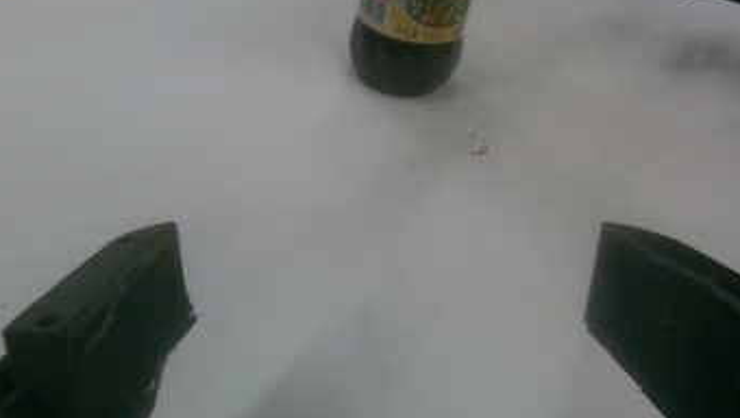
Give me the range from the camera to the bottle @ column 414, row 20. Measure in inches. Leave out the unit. 9.5
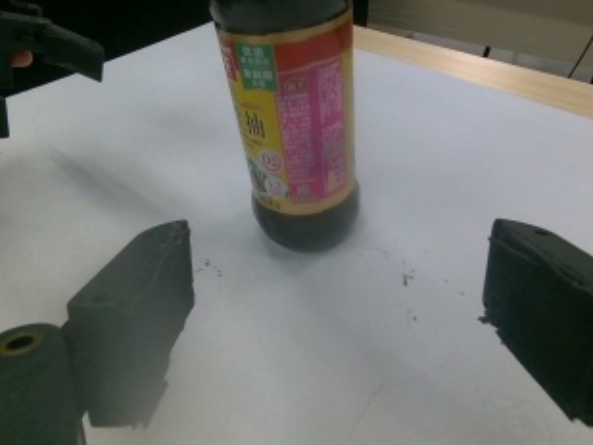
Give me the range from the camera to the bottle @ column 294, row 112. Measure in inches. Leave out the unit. 7.2
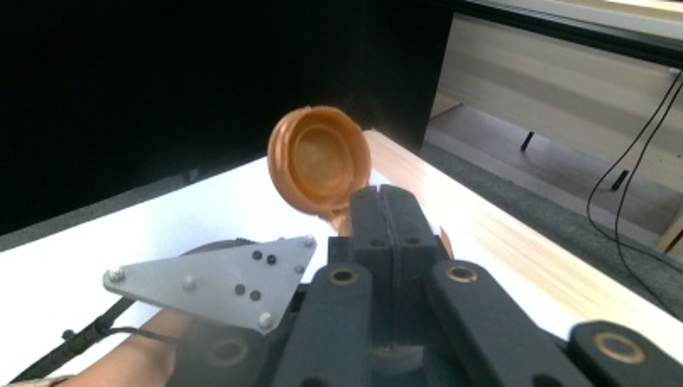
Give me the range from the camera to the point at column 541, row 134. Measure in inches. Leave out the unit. 56.1
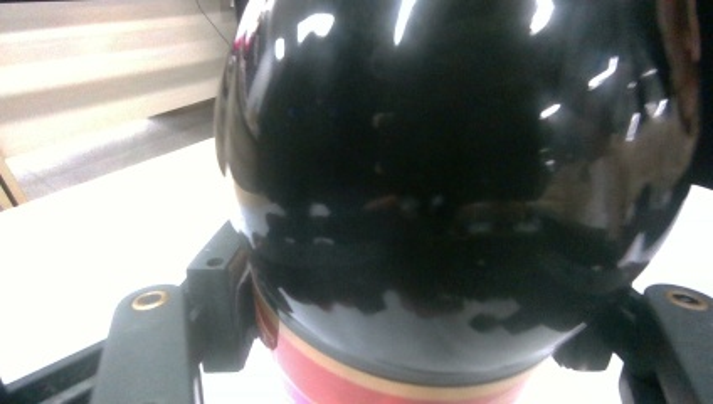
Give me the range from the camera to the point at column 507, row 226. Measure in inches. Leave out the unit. 1.7
